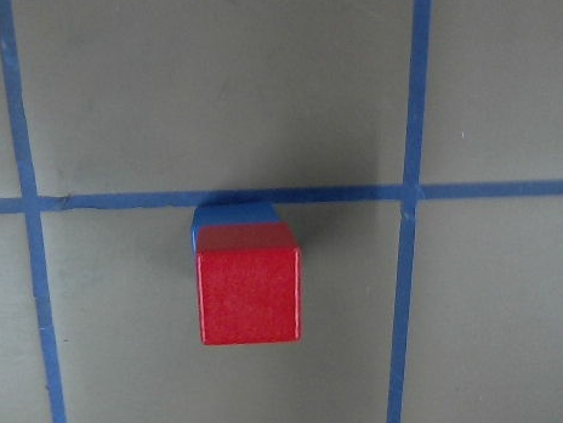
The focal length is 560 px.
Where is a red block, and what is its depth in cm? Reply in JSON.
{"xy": [249, 263], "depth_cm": 26.3}
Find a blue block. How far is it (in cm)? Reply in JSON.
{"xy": [254, 213], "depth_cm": 32.7}
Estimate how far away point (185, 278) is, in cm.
36.9
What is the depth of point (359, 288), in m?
0.371
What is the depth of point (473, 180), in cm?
35.0
